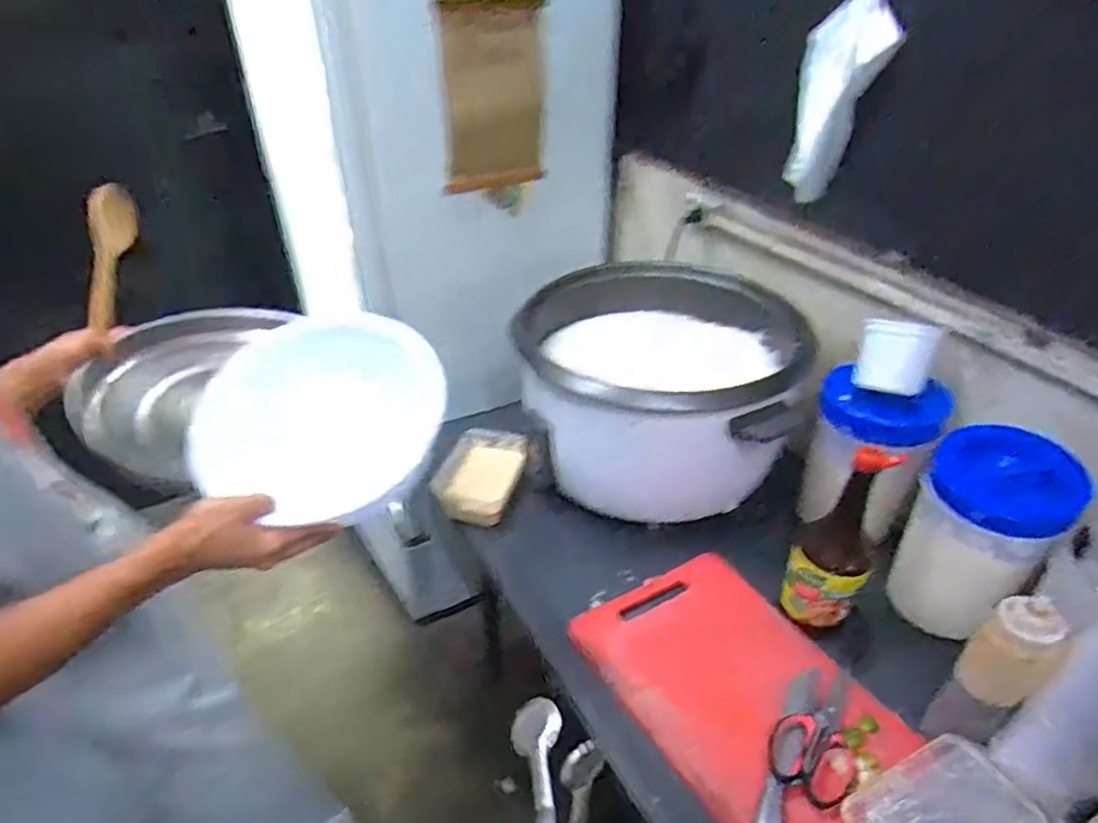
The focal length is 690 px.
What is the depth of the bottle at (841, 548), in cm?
85.5
